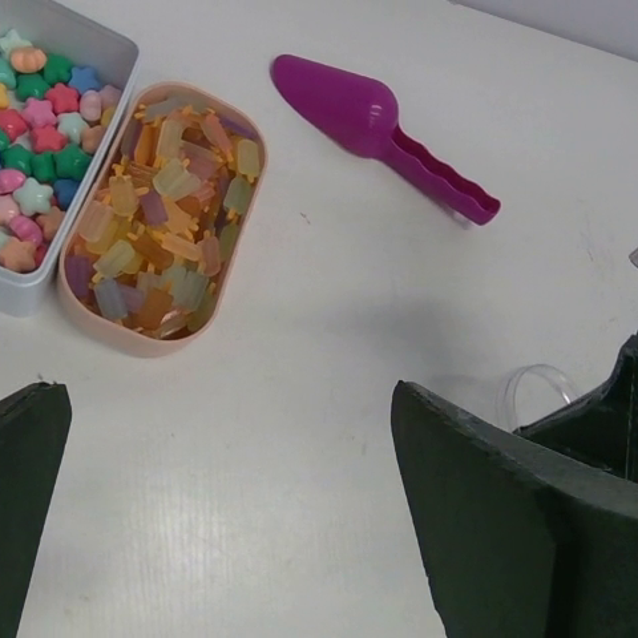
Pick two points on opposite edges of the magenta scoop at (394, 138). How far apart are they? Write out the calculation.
Real size ≈ 22.9 cm
Edge pixels: (283, 55), (495, 214)
Apparent size = √((495 - 283)² + (214 - 55)²) = 265 px
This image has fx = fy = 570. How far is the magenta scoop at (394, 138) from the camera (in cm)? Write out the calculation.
Distance from the camera = focal length × real size / apparent size = 570 × 22.9 / 265 = 49.3 cm
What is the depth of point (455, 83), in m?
0.580
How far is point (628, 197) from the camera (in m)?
0.632
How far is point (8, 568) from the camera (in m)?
0.111
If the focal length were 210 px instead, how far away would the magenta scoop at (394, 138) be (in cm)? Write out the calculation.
Distance from the camera = focal length × real size / apparent size = 210 × 22.9 / 265 = 18.1 cm
